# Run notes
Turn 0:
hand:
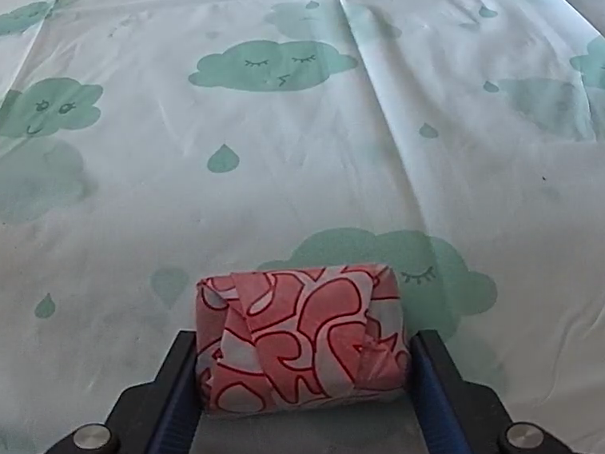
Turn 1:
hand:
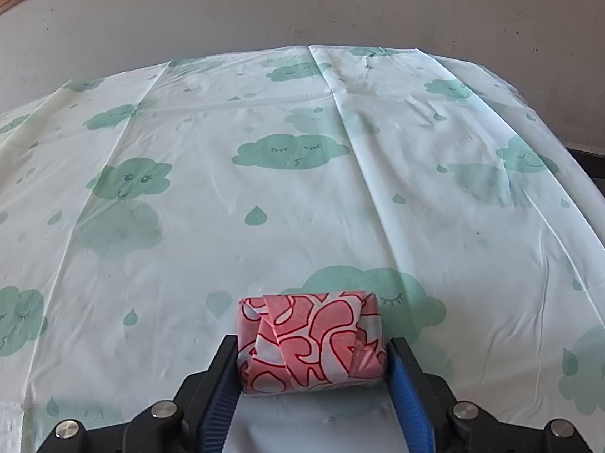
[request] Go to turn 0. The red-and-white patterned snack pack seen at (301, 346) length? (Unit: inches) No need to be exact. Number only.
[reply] 2
